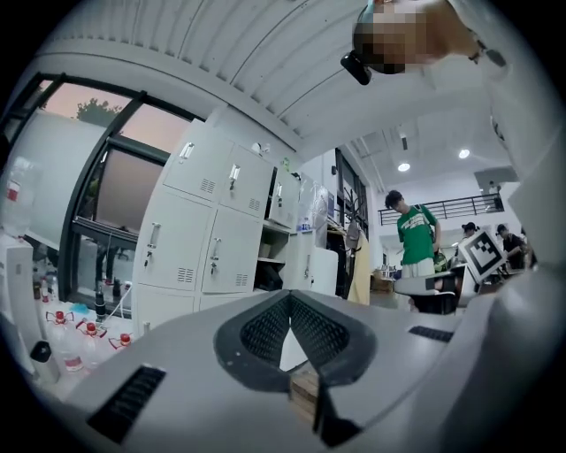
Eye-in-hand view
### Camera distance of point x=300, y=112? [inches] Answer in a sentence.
Measured from the camera, point x=300, y=112 is 54.2in away.

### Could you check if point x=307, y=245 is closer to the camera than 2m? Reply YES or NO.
YES.

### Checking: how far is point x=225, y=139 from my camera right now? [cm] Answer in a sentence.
Along the camera's viewing axis, point x=225, y=139 is 69.0cm out.

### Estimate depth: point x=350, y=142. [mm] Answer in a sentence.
Relative to the camera, point x=350, y=142 sits at a depth of 3699mm.

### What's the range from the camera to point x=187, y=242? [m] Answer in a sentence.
The range from the camera to point x=187, y=242 is 0.529m.

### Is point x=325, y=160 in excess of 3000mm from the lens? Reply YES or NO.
NO.

